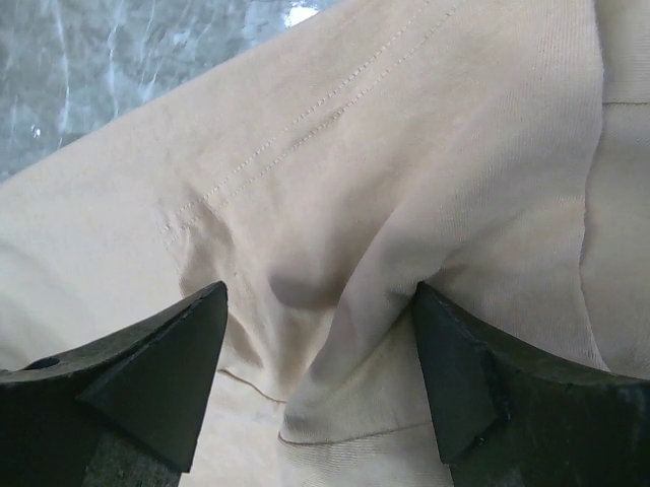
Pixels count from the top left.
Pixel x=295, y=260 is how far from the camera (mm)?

163 mm.

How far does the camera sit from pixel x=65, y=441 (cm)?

6.2 cm.

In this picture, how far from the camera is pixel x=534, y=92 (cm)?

10.9 cm.

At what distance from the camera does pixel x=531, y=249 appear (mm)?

124 mm.

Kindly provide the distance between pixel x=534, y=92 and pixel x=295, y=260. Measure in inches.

4.0 in.

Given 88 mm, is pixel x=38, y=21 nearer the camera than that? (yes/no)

No.

